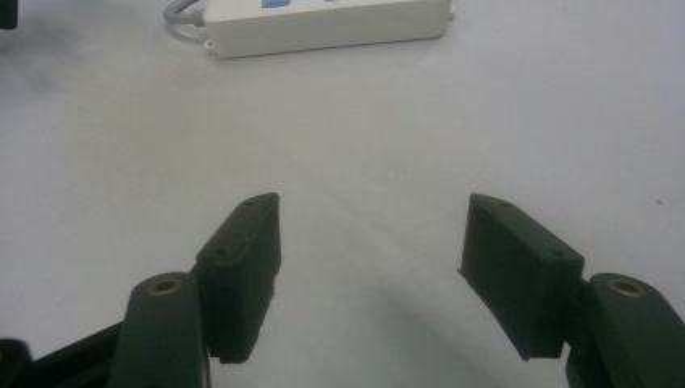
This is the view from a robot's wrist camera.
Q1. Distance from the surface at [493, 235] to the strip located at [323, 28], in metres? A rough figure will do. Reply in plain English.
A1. The distance from the strip located at [323, 28] to the surface at [493, 235] is 0.20 metres.

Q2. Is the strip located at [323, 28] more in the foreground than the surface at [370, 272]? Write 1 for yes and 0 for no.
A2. 0

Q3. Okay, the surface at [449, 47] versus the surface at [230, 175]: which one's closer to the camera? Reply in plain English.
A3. Checking the surface at [449, 47] against the surface at [230, 175], the one with less depth is the surface at [230, 175].

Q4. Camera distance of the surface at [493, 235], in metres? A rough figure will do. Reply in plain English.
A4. The depth of the surface at [493, 235] is 0.08 metres.

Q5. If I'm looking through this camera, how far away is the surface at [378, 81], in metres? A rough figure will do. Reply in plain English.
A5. The camera is separated from the surface at [378, 81] by 0.22 metres.

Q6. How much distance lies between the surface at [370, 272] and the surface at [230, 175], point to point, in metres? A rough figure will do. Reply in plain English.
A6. The straight-line distance between the surface at [370, 272] and the surface at [230, 175] is 0.09 metres.

